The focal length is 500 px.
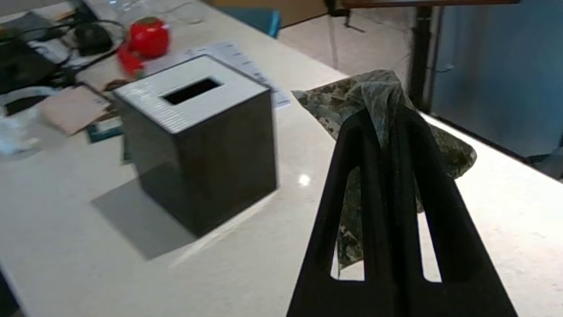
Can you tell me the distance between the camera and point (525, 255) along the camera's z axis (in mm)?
547

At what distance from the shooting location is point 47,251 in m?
0.63

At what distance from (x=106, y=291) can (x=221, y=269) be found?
12.3cm

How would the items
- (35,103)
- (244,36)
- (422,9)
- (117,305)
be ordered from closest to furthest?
1. (117,305)
2. (35,103)
3. (244,36)
4. (422,9)

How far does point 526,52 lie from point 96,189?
1438mm

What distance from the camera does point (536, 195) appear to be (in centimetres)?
62.4

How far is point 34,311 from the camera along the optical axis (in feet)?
1.84

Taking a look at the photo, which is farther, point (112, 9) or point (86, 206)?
point (112, 9)

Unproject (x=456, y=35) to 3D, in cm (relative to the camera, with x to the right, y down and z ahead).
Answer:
(65.9, -46.6, 179.7)

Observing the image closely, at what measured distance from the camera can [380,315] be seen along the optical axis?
2.93 inches

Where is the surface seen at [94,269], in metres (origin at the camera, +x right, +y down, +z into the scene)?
(-0.209, 0.125, 0.598)

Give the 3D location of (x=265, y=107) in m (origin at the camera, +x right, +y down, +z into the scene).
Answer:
(-0.017, -0.063, 0.608)

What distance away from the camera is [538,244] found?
0.56 metres

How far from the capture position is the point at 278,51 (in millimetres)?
1011

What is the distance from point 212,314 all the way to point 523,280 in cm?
33.6

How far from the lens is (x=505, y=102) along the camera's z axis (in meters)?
1.75

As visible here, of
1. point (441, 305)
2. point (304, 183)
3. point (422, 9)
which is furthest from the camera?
point (422, 9)

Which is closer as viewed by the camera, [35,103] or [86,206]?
[86,206]

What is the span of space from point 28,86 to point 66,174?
29.1 centimetres

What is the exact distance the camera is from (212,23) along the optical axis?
3.832 ft

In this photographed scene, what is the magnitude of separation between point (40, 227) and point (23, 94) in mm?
351

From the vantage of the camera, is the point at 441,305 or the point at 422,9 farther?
the point at 422,9

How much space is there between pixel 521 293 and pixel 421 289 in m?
0.51
